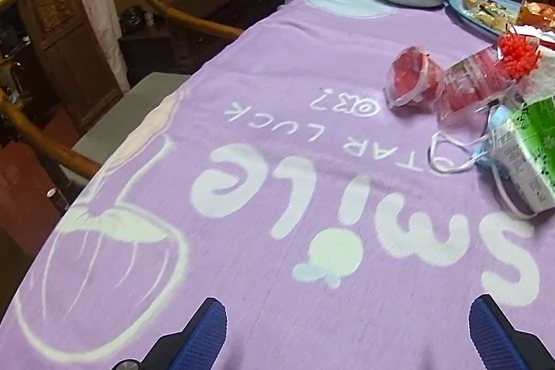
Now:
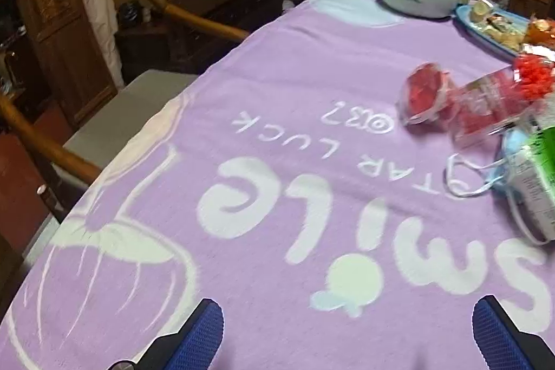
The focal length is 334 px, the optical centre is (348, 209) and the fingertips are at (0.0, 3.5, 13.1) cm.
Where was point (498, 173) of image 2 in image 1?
[483, 149]
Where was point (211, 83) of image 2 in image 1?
[206, 78]
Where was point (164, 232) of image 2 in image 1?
[159, 214]
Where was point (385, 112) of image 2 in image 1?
[372, 97]
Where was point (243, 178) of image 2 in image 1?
[233, 162]
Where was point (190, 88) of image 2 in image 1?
[186, 83]
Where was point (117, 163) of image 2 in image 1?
[118, 154]
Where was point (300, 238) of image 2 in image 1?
[284, 215]
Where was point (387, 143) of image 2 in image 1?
[373, 125]
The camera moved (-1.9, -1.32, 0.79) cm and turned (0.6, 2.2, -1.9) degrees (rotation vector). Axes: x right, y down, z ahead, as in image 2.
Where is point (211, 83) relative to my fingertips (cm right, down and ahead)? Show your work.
Match in image 1: (206, 78)
Lens distortion: too large to triangulate
Estimated depth ≈ 28.4 cm
Right of the camera ≈ -13.1 cm
Down from the camera ≈ -12.1 cm
Offset = (right, down, depth) - fingertips = (-13.1, -12.1, 28.4) - (0.0, 3.5, 13.1) = (-13.1, -15.6, 15.3) cm
Is that point where the fingertips would close? no
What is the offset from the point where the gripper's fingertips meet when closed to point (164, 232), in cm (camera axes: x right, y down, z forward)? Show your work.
Match in image 1: (159, 214)
Lens distortion: too large to triangulate
Estimated depth ≈ 18.4 cm
Right of the camera ≈ -11.3 cm
Down from the camera ≈ 1.4 cm
Offset = (right, down, depth) - fingertips = (-11.3, 1.4, 18.4) - (0.0, 3.5, 13.1) = (-11.3, -2.1, 5.3) cm
Is that point where the fingertips would close? no
